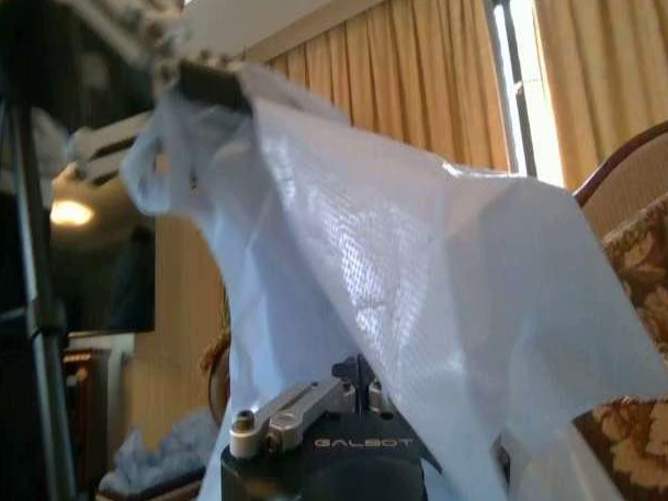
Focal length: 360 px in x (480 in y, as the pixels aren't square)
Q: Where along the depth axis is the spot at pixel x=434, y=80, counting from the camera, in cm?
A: 245.3 cm
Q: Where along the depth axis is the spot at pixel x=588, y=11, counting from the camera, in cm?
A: 214.4 cm
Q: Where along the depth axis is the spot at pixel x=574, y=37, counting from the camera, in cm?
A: 215.8 cm
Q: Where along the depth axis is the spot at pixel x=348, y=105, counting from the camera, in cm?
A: 266.0 cm
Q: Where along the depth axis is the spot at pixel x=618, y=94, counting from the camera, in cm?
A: 203.5 cm
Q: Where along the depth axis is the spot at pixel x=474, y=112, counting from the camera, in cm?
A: 231.7 cm
